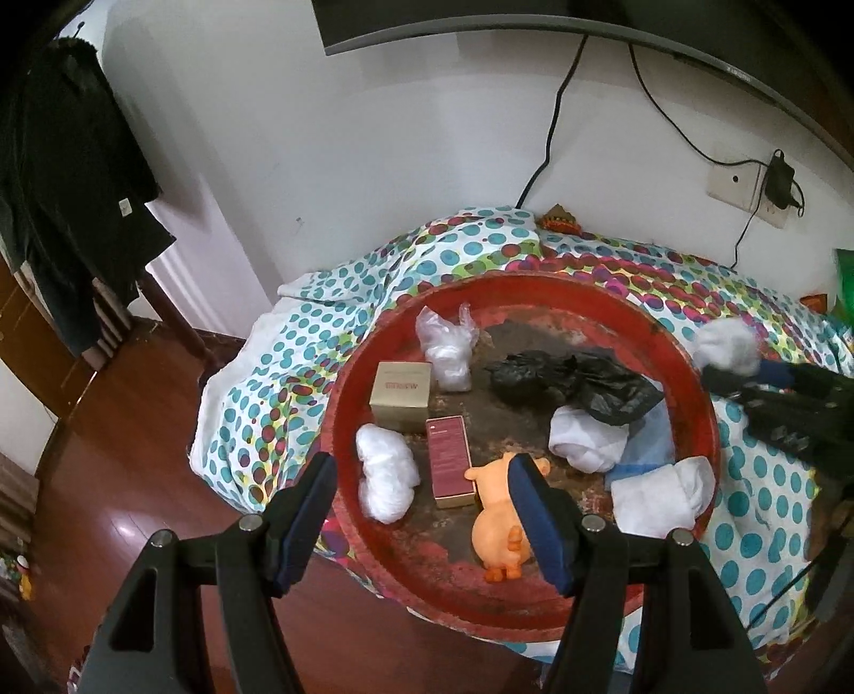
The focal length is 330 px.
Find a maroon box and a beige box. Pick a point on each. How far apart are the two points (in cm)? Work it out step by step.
Maroon box: at (446, 432), depth ≈ 23.7 cm
Beige box: at (401, 384), depth ≈ 25.1 cm
Offset in the image plane ≈ 4.8 cm
Depth offset = 25.1 − 23.7 = 1.4 cm
Distance = √(offset in the image plane² + depth offset²) = √(4.8² + 1.4²) = 5.0 cm
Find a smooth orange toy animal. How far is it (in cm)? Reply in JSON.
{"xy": [499, 541], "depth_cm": 16.9}
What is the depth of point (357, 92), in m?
0.365
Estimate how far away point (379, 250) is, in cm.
58.8
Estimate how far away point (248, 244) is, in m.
0.734
